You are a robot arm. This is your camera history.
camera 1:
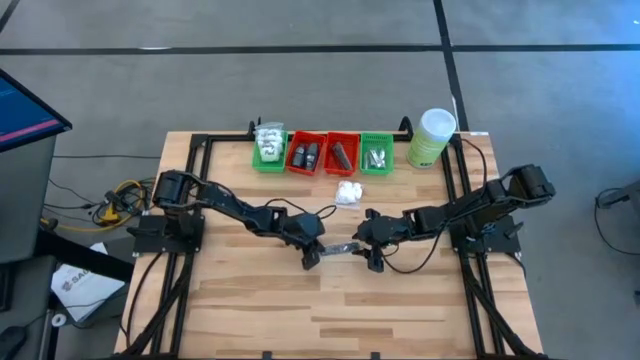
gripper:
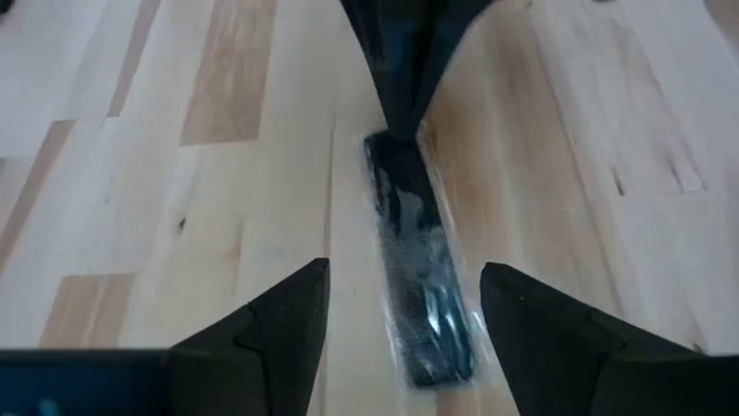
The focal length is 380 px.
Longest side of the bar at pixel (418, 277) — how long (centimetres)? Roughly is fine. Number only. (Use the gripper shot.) 12
